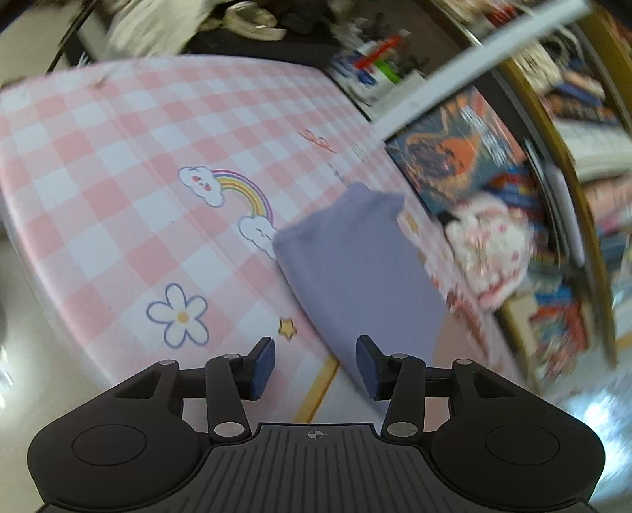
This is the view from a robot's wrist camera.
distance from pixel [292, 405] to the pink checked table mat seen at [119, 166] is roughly 0.199m
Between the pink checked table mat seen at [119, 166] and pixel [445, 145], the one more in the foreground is the pink checked table mat seen at [119, 166].
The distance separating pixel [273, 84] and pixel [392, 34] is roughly 0.505m.
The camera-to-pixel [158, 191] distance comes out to 0.174m.
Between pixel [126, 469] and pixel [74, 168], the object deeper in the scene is pixel [74, 168].
